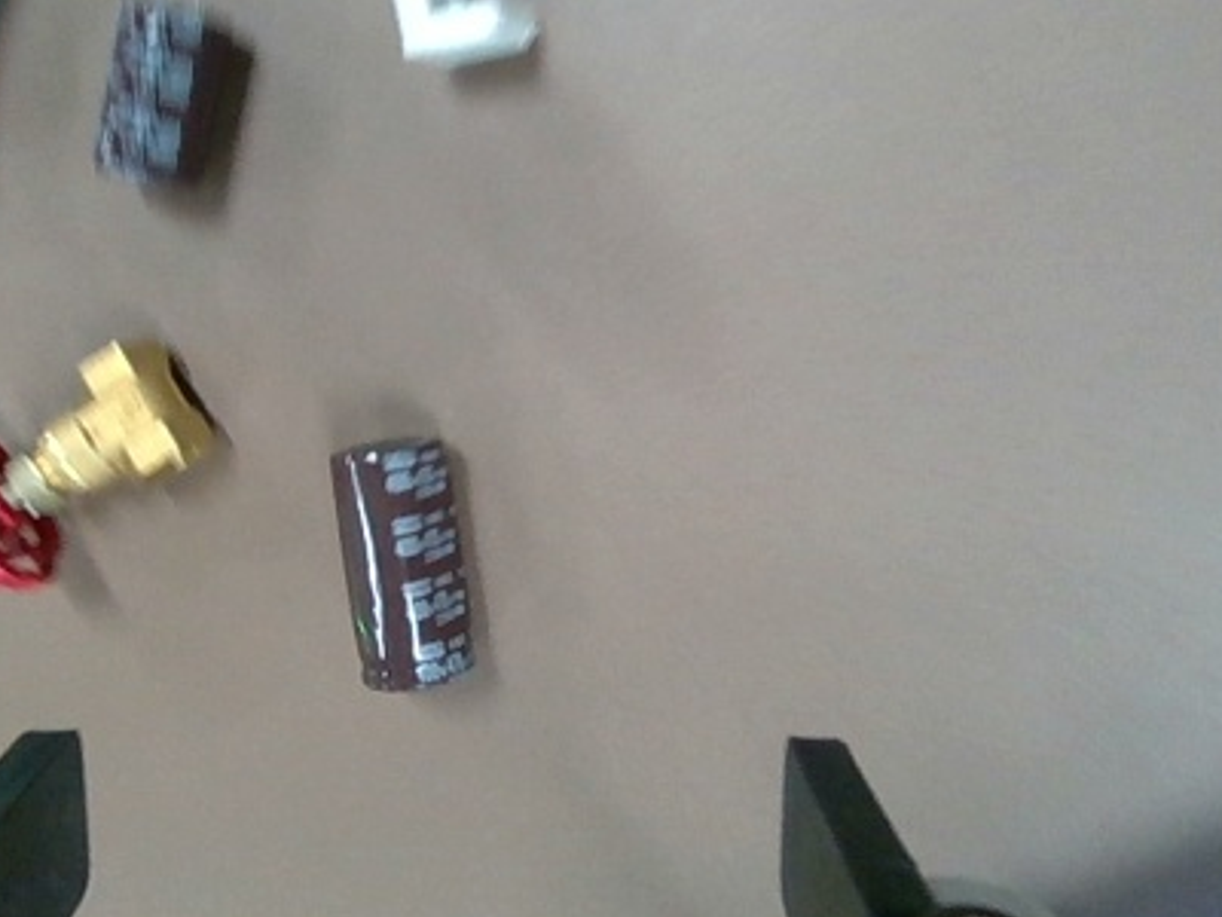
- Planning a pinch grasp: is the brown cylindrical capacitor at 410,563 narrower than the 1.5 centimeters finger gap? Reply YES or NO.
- NO
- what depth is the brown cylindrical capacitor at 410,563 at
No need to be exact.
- 30 centimeters
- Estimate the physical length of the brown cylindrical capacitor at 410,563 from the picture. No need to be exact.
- 6 centimeters
